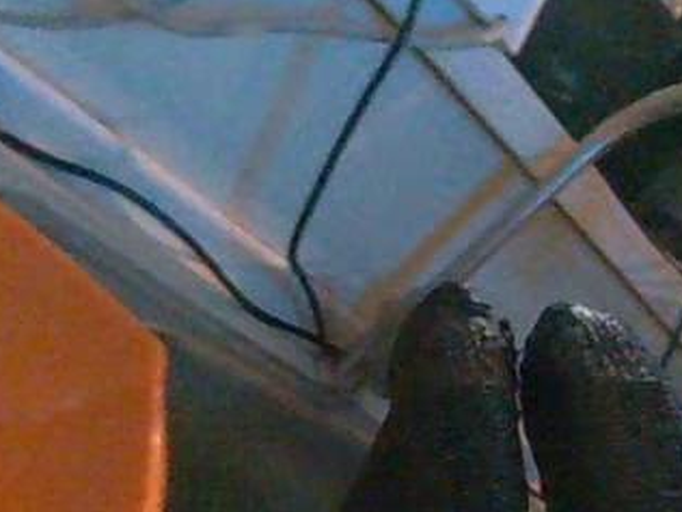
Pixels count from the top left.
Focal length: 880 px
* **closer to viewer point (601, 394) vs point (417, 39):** point (601, 394)
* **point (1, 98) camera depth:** 484 millimeters
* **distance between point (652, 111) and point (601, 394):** 488 millimeters
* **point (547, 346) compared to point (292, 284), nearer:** point (547, 346)
